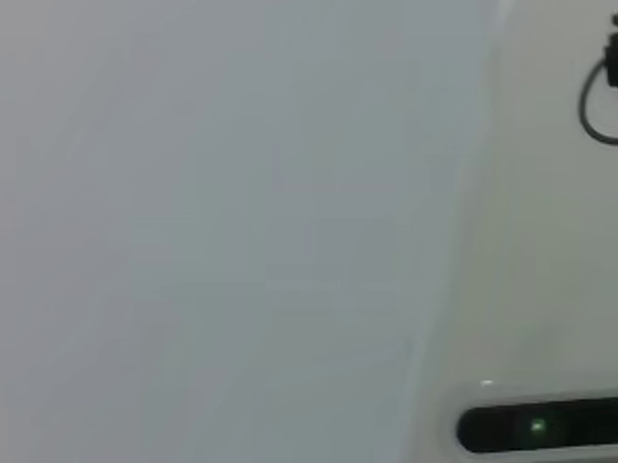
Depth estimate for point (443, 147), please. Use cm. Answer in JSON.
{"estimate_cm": 83.1}

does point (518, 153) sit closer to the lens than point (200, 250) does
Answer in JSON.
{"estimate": false}

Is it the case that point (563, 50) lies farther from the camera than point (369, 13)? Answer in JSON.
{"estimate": true}

